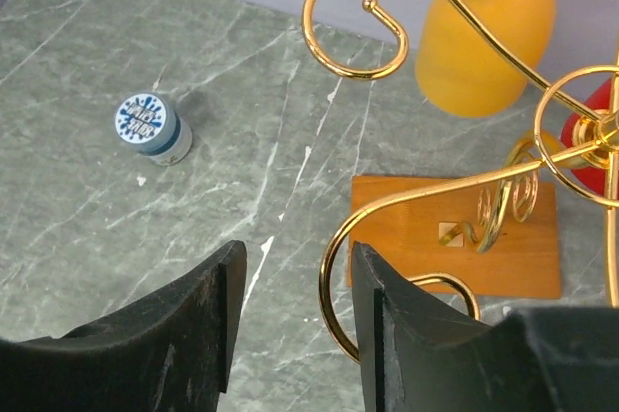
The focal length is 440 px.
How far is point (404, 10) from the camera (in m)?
0.478
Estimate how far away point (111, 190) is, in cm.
52.8
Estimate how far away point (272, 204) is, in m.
0.501
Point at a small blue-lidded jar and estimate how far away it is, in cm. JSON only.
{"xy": [152, 128], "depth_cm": 46.3}
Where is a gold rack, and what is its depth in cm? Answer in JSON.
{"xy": [617, 127], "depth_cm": 15.2}
